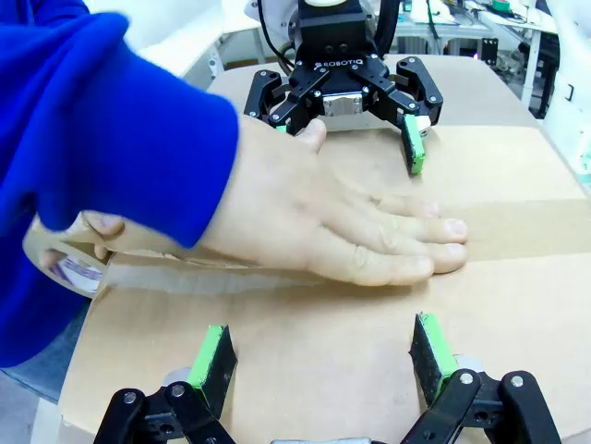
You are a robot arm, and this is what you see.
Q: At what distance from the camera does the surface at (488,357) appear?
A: 4.8 inches.
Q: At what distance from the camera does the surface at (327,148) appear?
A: 10.3 inches.
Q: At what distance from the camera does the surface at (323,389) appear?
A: 5.0 inches.
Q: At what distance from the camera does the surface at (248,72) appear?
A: 25.8 inches.
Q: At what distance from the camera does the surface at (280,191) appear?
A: 5.7 inches.
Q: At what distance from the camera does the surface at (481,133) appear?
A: 9.6 inches.
